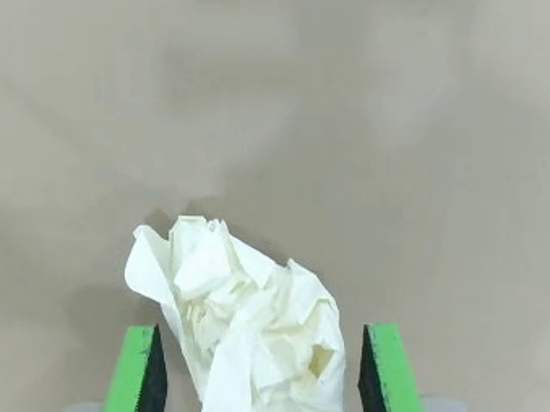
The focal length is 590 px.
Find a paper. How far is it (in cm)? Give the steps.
Location: (257, 325)
Endpoints: (186, 358), (322, 286)
Apparent size = √((322 - 186)² + (358 - 286)²) = 154 px
Physical size ≈ 4.1 cm
Depth = focal length · physical size / apparent size = 590 · 4.1 / 154 = 15.7 cm
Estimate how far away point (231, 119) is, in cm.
15.8
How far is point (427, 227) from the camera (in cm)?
16.2
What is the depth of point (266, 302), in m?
0.147
